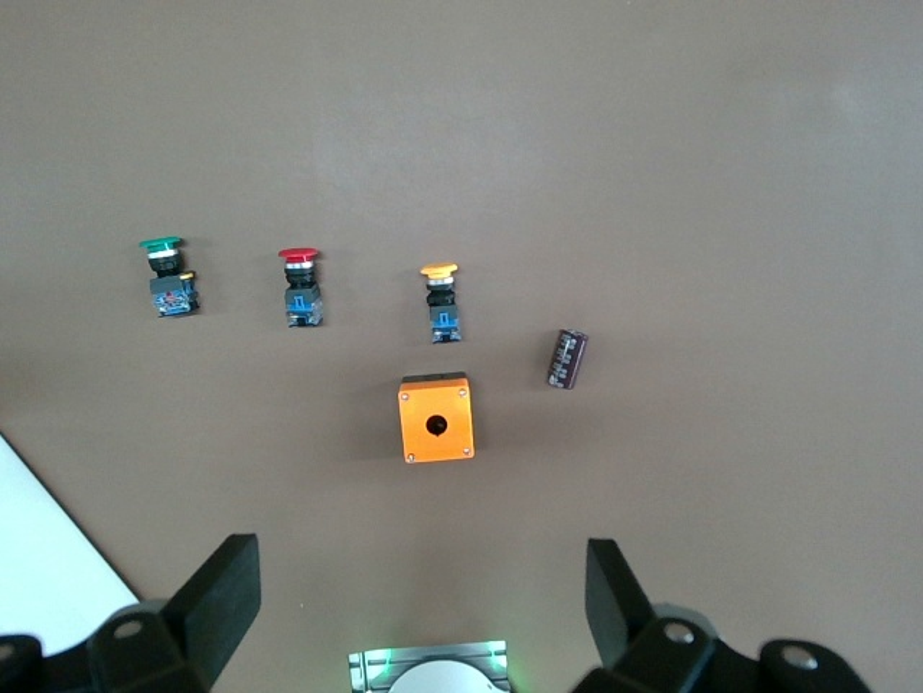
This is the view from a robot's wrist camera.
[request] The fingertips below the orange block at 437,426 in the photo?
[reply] yes
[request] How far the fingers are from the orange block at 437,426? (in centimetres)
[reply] approximately 41.5 centimetres
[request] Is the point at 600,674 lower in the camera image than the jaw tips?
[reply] yes
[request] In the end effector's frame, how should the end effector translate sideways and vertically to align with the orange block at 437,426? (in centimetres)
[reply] left 1.4 centimetres and down 6.8 centimetres
